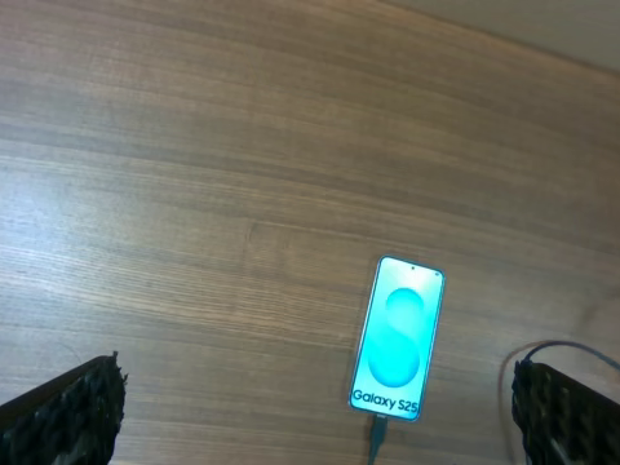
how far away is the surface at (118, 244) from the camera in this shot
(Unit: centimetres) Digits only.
38.3
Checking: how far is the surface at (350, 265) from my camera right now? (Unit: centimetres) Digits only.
41.4
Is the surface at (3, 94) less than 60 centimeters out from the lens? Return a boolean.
True
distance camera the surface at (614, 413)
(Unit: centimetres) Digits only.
6.7
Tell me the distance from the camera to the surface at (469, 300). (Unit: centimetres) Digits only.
42.7
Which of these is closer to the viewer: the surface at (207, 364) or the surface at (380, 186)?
surface at (207, 364)
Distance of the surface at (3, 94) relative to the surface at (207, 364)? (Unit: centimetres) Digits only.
31.0
